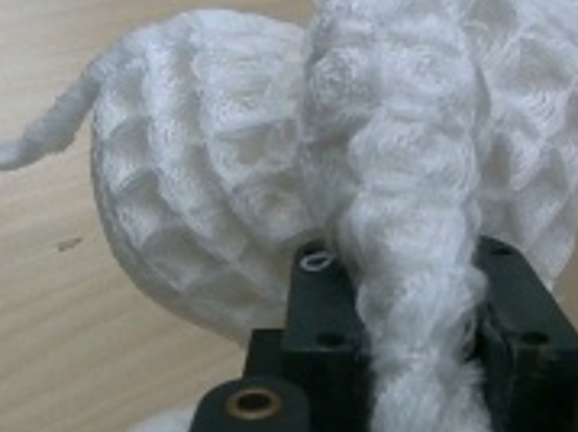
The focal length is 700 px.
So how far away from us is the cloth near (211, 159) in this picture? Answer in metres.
Estimated at 0.112 metres.
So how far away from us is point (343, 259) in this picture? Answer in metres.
Estimated at 0.093 metres.
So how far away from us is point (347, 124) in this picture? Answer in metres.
Estimated at 0.092 metres.
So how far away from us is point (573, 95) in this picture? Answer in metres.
Estimated at 0.105 metres.
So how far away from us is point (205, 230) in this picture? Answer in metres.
Estimated at 0.113 metres.
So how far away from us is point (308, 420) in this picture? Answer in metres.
Estimated at 0.068 metres.
